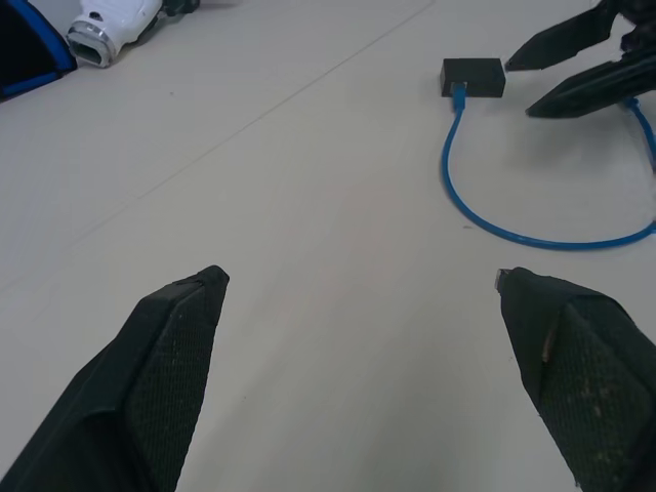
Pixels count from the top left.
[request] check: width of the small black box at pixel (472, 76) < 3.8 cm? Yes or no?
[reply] No
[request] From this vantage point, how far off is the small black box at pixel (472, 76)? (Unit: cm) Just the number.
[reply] 33.5
